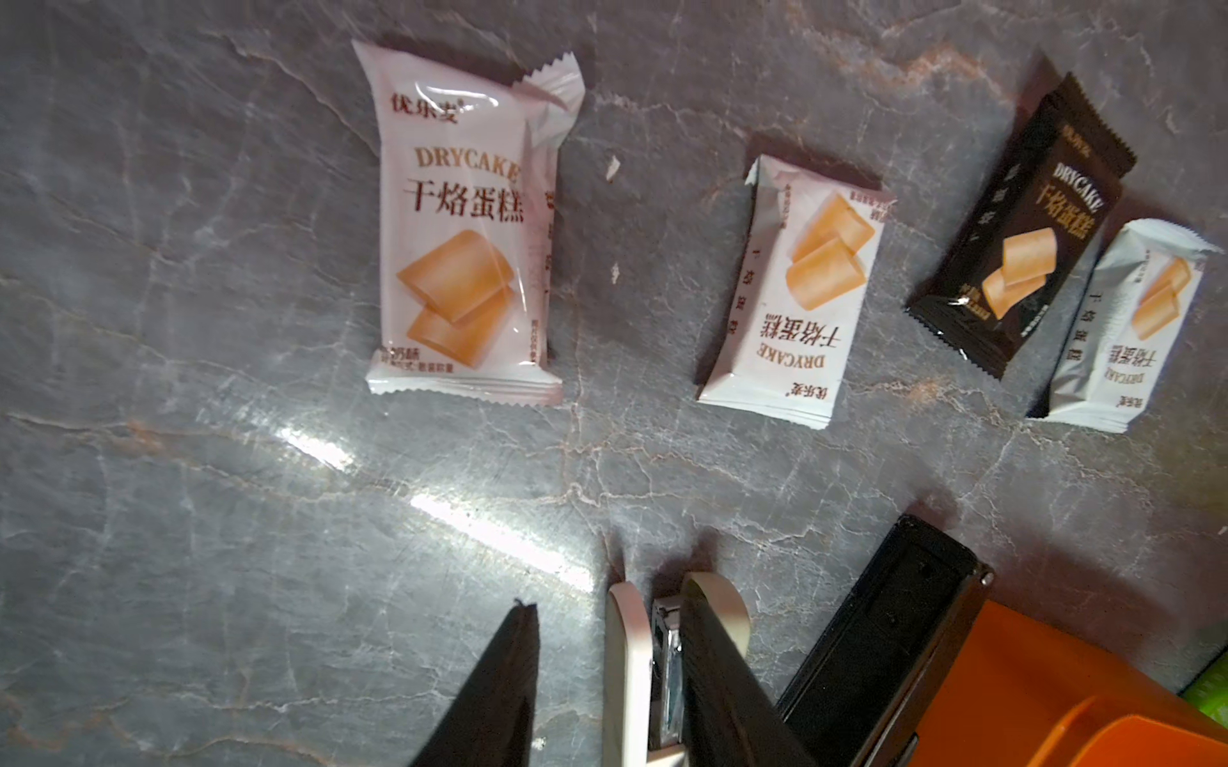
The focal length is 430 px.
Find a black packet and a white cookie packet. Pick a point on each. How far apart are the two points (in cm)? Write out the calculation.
Black packet: pixel (1055, 185), depth ~ 15.0 cm
White cookie packet: pixel (1085, 395), depth ~ 18.5 cm
Difference in the image plane ~ 8.5 cm
Depth difference = 18.5 - 15.0 = 3.5 cm
Straight-line distance = sqrt(difference in the image plane**2 + depth difference**2) = sqrt(8.5**2 + 3.5**2) = 9.2 cm
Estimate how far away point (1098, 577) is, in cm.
24.6
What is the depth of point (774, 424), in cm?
16.8
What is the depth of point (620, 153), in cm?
13.0
